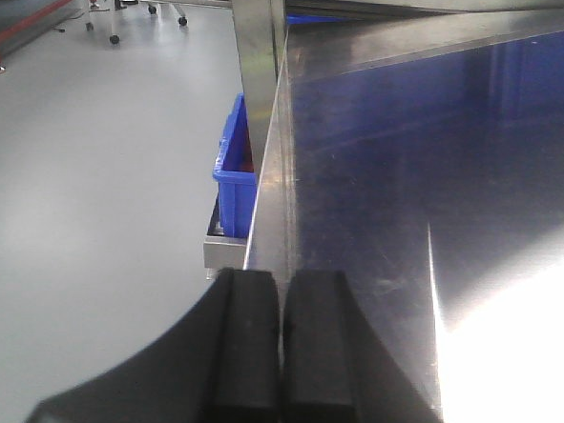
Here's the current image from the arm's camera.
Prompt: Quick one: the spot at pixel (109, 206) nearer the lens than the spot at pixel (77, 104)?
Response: yes

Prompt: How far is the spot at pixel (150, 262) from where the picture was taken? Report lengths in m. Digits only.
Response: 1.40

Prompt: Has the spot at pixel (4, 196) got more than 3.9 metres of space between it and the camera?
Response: no

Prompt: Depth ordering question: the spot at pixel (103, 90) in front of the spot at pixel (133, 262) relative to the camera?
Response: no

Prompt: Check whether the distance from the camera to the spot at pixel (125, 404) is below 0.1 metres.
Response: yes

